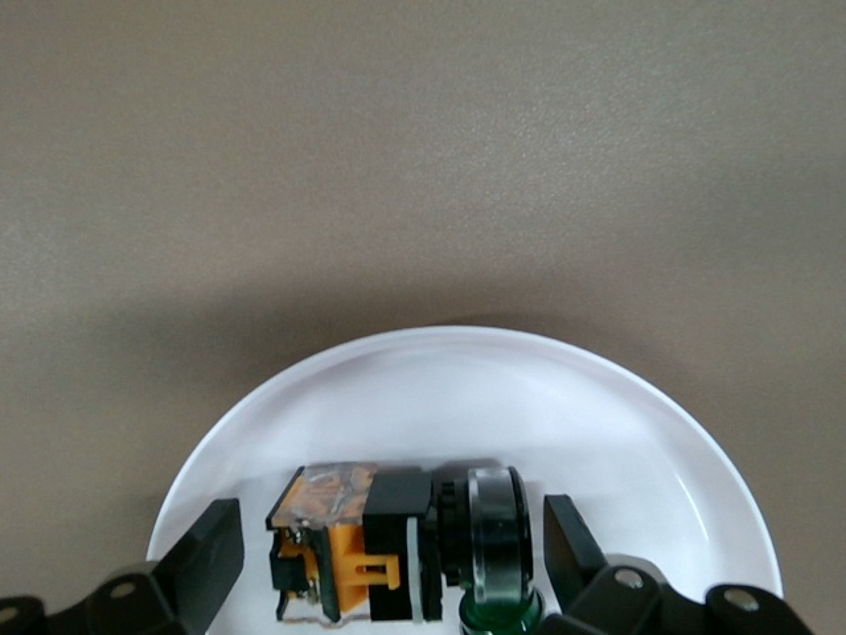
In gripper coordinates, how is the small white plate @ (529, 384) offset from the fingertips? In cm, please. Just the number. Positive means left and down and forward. [-4.1, -4.3, -1.2]
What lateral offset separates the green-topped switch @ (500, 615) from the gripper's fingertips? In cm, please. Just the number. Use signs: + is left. -3.2
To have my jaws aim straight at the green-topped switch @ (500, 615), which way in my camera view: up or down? down
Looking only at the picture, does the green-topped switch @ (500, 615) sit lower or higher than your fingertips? lower
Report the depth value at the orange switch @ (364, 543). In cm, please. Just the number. 12.9
